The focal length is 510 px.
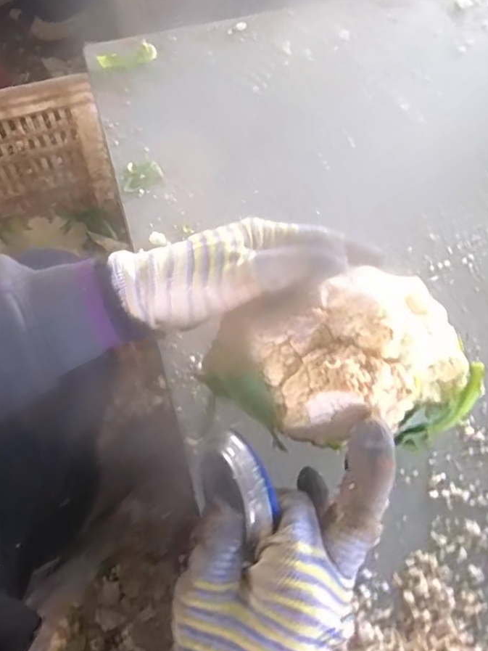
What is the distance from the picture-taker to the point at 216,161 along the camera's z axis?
1.764 feet

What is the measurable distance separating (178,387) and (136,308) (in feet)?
0.411

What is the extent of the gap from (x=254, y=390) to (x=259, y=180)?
29.6 centimetres

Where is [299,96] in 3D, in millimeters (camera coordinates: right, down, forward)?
(67, -276, 590)

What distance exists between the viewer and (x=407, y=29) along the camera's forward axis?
66.2cm

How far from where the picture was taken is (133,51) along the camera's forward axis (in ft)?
2.000

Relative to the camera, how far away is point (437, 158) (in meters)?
0.548

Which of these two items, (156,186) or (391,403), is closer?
(391,403)

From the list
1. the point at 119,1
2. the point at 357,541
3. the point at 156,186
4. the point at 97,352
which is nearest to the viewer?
the point at 357,541

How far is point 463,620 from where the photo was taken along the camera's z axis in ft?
1.178

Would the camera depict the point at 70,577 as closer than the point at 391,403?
No

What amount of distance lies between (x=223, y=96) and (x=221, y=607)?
1.701 feet

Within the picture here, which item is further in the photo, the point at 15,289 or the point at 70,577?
the point at 70,577

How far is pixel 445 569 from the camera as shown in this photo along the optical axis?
1.220 ft

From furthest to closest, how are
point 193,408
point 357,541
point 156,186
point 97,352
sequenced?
point 156,186
point 193,408
point 97,352
point 357,541

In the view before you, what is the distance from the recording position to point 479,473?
1.317 feet

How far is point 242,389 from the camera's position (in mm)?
301

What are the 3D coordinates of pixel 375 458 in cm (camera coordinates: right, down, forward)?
(6.0, 6.0, 25.9)

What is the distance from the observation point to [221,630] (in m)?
0.241

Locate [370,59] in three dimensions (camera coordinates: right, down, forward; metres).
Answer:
(0.161, -0.342, 0.629)

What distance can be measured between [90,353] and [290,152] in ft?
1.112

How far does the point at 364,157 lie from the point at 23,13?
115.5 cm

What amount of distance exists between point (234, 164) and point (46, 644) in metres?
0.554
